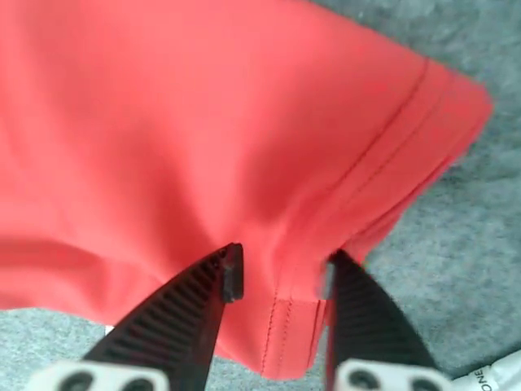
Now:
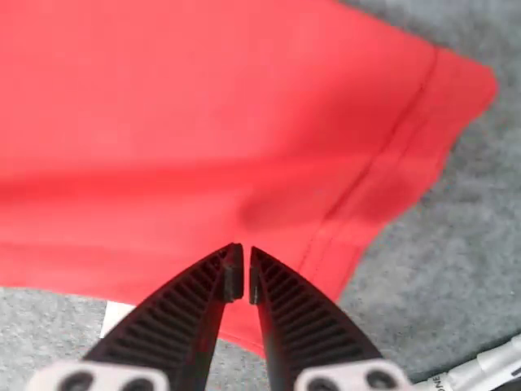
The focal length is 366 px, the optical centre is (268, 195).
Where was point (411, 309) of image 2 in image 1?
[446, 301]
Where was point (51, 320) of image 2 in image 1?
[67, 334]
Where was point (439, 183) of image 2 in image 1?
[470, 159]
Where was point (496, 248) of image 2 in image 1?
out of view
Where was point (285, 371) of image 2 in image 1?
on the gripper
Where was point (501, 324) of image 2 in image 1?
out of view
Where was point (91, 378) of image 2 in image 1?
on the gripper
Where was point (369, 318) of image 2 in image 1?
hidden
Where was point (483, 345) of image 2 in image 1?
out of view
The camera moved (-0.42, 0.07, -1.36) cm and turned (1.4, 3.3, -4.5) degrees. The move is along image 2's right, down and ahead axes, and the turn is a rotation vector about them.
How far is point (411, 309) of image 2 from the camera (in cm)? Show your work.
In image 1: (446, 301)
Lens distortion: small
Without the rotation = (446, 301) rotated by (-1.4, -3.3, 4.5) degrees = (413, 321)
Shift in y = 321 - 309 = 12 px
Pixels from centre = 321 - 195 = 126 px
Depth = (focal length * move down - pixels from centre * move ahead) / shift = (366 * 0.07 - 126 * (-1.36)) / 12 = (25.62 - (-171.36)) / 12 = 196.98 / 12 = 16.4 cm
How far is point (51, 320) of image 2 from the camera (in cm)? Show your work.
In image 1: (67, 334)
Lens distortion: small
Without the rotation = (67, 334) rotated by (-1.4, -3.3, 4.5) degrees = (25, 332)
Shift in x = 25 - 51 = -26 px
Pixels from centre = 25 - 268 = -243 px
Depth = (focal length * move right - pixels from centre * move ahead) / shift = (366 * (-0.42) - (-243) * (-1.36)) / (-26) = (-153.72 - 330.48) / (-26) = -484.2 / (-26) = 18.6 cm
